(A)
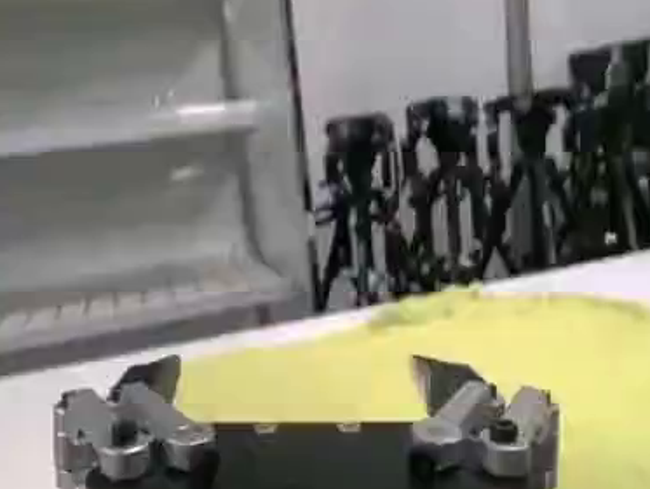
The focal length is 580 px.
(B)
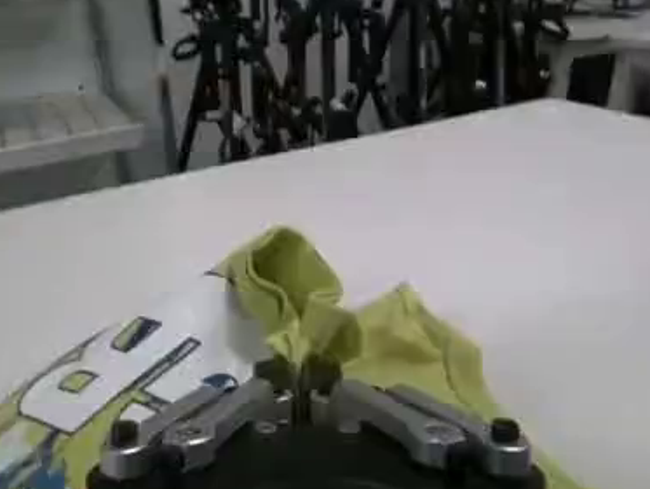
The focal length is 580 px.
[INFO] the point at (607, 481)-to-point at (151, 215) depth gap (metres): 0.25
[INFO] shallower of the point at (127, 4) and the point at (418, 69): point at (127, 4)
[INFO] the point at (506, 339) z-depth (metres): 0.36
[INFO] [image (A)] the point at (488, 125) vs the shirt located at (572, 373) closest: shirt located at (572, 373)
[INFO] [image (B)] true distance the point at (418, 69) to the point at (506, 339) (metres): 1.21
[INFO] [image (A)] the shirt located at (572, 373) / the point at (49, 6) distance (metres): 1.32
